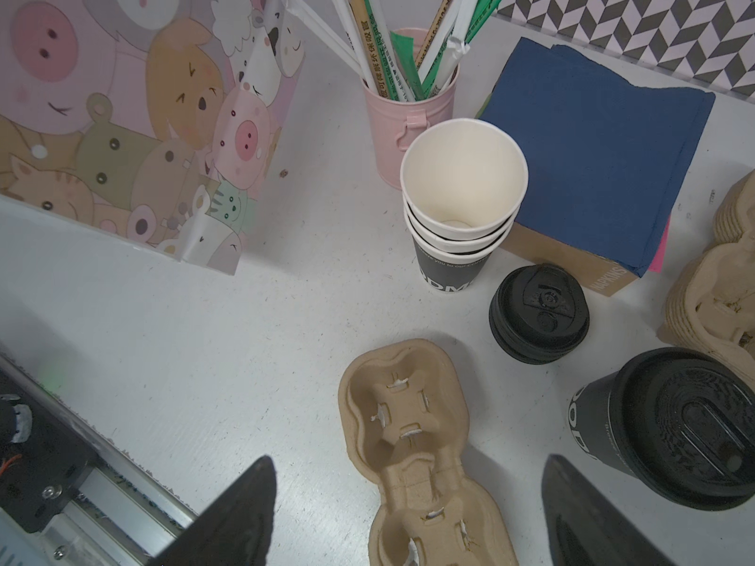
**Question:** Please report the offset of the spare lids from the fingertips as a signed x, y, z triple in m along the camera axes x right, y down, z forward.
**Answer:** (0.132, -0.032, 0.192)

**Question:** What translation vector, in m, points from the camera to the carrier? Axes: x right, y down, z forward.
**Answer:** (0.020, 0.117, 0.284)

